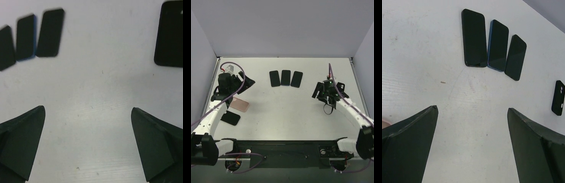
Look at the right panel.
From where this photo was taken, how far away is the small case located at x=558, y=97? Looks like 65.2 cm.
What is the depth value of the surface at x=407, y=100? Close to 29.3 cm.
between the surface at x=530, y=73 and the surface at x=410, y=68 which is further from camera The surface at x=530, y=73 sits farther back.
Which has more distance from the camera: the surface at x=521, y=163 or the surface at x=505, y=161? the surface at x=505, y=161
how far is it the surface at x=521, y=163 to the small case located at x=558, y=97 64.9 cm
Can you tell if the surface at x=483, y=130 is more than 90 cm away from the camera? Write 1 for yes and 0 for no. 0
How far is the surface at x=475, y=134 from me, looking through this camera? Looks like 38.3 cm.
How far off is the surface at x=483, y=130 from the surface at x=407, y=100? That's roughly 20.8 cm.
